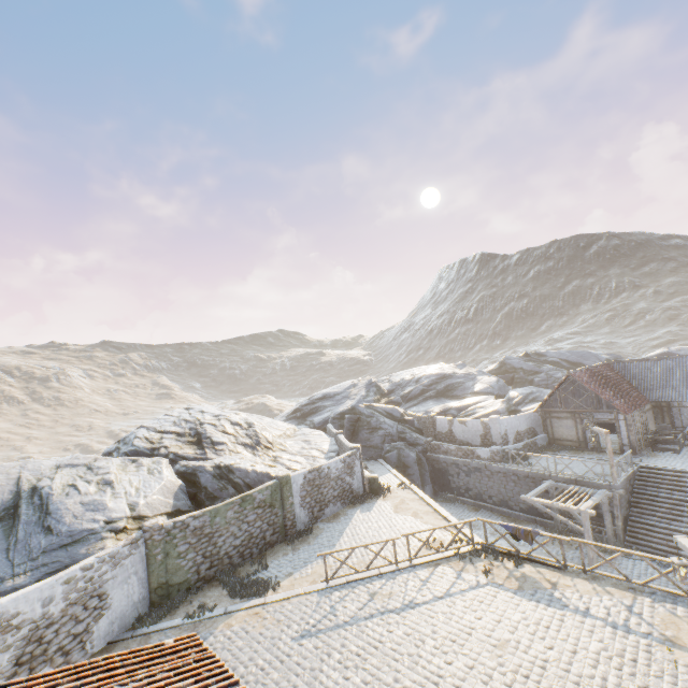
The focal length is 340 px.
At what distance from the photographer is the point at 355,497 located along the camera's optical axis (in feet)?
71.1

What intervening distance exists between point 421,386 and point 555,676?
33297mm

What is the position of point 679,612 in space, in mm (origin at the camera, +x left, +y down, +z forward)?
(-9941, 7937, 10180)

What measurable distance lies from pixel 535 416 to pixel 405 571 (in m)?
19.8

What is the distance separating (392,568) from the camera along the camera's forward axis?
1407 cm

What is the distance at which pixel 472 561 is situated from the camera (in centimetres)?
1391

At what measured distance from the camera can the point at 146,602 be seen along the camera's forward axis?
43.2ft

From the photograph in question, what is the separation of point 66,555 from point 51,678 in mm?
8814

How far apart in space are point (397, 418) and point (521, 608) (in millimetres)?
21997

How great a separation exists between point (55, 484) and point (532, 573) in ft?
65.6

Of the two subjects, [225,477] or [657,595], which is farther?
[225,477]

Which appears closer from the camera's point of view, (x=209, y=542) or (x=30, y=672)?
(x=30, y=672)

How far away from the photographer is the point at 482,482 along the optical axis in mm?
25969

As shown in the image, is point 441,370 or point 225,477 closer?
point 225,477

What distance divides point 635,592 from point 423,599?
681 centimetres

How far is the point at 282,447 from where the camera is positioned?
87.9 feet

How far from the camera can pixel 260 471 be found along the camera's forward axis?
1981cm

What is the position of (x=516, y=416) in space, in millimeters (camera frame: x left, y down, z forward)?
(-13675, 5751, 27266)

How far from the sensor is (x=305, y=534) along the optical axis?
58.6 ft

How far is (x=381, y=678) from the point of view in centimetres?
927

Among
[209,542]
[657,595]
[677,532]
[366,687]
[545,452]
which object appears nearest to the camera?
[366,687]

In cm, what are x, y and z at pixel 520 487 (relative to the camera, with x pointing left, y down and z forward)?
(-1214, 986, 2362)

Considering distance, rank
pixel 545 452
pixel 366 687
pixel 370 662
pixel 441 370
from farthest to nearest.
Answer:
pixel 441 370, pixel 545 452, pixel 370 662, pixel 366 687
